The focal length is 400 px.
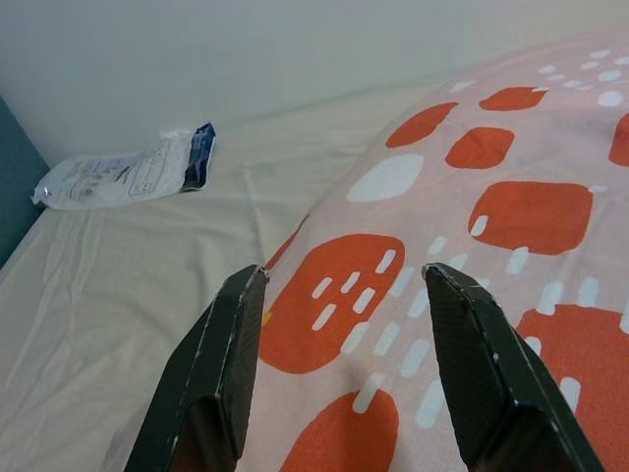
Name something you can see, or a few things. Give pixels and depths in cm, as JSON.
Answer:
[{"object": "orange-spotted fabric", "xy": [473, 196], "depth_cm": 19.7}]

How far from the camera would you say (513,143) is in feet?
0.717

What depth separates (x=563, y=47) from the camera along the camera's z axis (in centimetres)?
32.7

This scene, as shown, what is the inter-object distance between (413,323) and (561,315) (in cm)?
5.1

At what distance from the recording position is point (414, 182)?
0.225m

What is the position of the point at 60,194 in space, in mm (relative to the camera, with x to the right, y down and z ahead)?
(-487, -76, 756)

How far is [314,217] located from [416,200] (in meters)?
0.063

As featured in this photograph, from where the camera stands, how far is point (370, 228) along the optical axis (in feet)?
0.682

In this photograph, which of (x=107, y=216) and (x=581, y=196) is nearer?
(x=581, y=196)

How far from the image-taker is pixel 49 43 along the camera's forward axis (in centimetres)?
76.6

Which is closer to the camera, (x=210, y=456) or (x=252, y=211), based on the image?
(x=210, y=456)

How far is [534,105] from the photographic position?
0.247 m

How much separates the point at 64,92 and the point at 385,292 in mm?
872

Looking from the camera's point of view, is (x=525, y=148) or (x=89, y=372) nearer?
(x=525, y=148)

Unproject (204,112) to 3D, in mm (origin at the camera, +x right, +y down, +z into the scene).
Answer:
(-224, -247, 806)

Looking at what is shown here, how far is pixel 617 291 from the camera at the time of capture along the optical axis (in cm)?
13.6

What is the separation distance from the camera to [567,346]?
0.127m

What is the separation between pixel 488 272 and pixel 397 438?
0.074m
